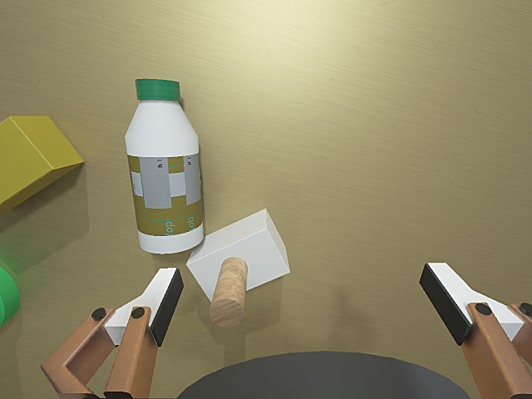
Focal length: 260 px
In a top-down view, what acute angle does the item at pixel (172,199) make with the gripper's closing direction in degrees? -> 86
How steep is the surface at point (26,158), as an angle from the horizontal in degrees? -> 0
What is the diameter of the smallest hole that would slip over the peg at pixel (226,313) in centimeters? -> 2
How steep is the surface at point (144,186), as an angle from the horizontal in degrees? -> 18
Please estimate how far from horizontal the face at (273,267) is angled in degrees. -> 0
